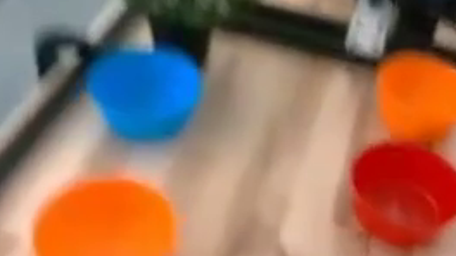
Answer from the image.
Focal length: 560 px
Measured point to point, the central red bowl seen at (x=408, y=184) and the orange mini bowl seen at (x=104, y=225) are 31.6 centimeters apart.
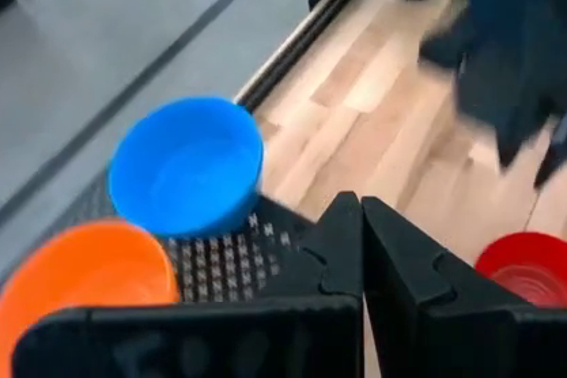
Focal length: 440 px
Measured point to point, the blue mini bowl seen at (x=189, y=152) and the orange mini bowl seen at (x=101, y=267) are 11.3 centimeters apart.
